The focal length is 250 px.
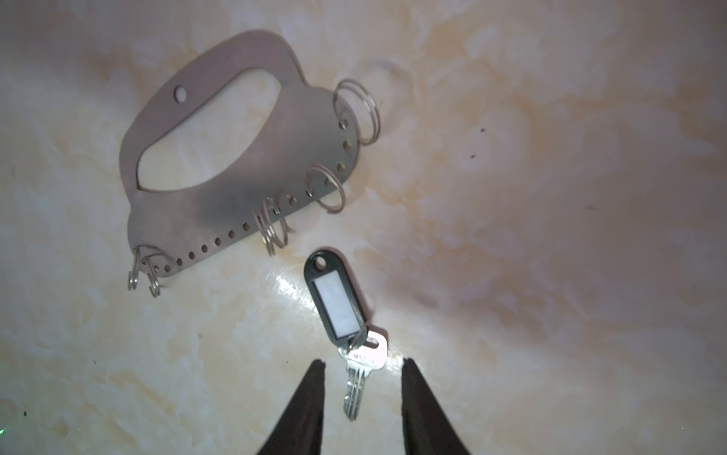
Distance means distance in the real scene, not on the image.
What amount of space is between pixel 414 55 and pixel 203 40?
10.1cm

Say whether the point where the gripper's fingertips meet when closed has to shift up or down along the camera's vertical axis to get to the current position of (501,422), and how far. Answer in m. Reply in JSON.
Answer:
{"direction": "down", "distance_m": 0.034}

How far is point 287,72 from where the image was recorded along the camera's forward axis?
0.376ft

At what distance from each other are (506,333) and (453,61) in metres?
0.108

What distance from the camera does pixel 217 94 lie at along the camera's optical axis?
0.412ft

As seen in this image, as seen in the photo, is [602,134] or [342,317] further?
[342,317]

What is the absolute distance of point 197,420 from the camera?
169mm

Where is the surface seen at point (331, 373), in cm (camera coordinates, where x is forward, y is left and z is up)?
(13.7, 1.6, -7.3)

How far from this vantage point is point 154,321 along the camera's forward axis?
0.533ft

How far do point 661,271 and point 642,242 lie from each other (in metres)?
0.013

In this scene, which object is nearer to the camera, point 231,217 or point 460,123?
point 460,123

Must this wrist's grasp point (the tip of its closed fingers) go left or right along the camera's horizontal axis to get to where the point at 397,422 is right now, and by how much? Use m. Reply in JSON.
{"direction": "right", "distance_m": 0.019}

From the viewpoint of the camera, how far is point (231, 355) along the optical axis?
0.497 feet

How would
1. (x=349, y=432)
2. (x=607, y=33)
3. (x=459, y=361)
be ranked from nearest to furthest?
(x=607, y=33) < (x=459, y=361) < (x=349, y=432)

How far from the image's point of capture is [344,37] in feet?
0.351

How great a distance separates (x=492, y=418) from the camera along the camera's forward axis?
120 millimetres

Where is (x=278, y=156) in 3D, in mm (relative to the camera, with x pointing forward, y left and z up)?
(122, 40, 32)

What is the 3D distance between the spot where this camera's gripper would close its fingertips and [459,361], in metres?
0.053

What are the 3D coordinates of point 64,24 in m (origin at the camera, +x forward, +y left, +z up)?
(0.141, 0.164, 0.105)

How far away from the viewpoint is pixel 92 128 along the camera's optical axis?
0.148 meters

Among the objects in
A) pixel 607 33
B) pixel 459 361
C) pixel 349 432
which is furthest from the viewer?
pixel 349 432

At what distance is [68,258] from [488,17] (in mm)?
273

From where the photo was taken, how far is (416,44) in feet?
0.331

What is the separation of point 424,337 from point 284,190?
9.5 cm

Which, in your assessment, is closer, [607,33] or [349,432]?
[607,33]

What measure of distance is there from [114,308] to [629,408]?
0.931 ft

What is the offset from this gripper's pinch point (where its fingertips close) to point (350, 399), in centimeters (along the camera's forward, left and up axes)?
(4.2, 0.5, -3.5)
